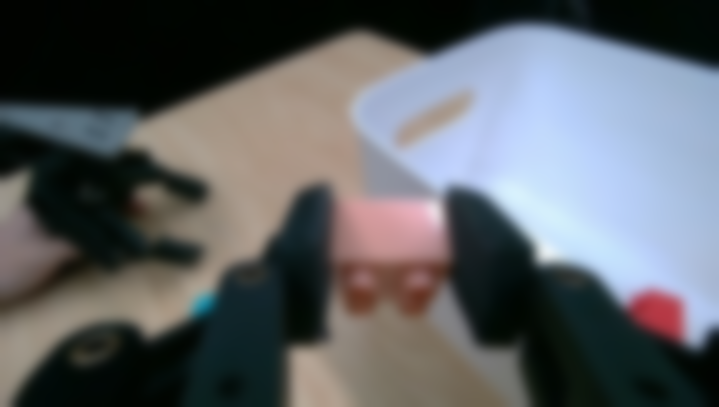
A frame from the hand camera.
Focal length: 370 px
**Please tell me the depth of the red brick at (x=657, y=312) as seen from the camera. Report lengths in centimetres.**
Roughly 23.0 cm.

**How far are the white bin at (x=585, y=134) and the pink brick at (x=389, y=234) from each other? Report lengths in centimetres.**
Roughly 24.7 cm.

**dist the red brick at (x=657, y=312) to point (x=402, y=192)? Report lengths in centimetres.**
Roughly 18.6 cm.

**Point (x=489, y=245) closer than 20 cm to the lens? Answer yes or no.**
Yes.

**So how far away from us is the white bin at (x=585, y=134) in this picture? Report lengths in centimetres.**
Roughly 27.7 cm.

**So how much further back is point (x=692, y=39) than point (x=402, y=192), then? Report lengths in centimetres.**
Roughly 105.9 cm.

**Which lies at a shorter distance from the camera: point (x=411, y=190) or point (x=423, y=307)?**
Point (x=423, y=307).

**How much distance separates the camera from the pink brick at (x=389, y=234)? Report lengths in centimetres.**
Roughly 10.2 cm.

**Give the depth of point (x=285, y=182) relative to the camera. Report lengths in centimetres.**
Roughly 39.5 cm.

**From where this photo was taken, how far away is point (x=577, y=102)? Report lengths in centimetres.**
Roughly 27.0 cm.

